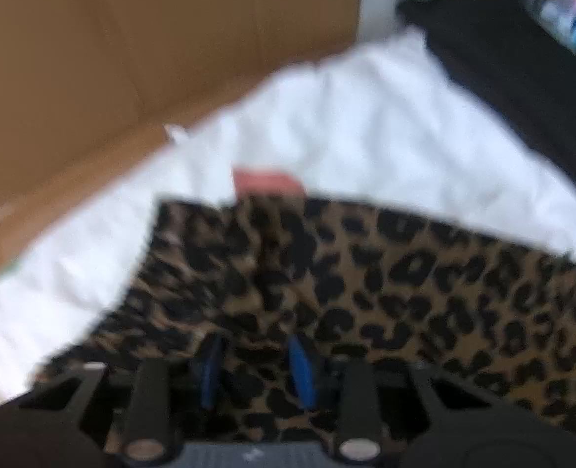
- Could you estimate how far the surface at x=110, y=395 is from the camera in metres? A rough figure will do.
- Looks like 0.08 m.
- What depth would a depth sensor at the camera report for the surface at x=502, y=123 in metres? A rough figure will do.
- I'd estimate 0.27 m.
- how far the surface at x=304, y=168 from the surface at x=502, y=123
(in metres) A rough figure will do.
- They're about 0.19 m apart.
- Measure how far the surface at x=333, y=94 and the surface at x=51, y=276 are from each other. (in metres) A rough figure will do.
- Roughly 0.25 m in a straight line.
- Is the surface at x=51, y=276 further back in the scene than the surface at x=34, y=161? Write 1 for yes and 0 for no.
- 0
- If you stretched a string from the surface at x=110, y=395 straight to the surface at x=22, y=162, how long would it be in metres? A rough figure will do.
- Somewhere around 0.30 m.
